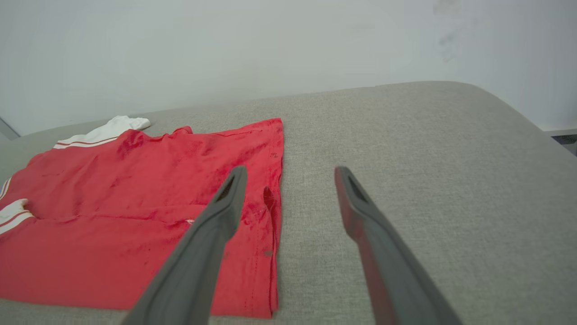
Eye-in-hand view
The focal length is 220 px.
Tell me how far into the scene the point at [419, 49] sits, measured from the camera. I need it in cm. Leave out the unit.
51.9

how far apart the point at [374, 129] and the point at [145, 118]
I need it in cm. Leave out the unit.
40.0

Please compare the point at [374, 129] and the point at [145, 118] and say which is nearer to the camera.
point at [374, 129]

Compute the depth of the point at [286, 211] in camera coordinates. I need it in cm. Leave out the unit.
21.5

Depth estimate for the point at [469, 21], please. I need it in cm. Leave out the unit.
47.2

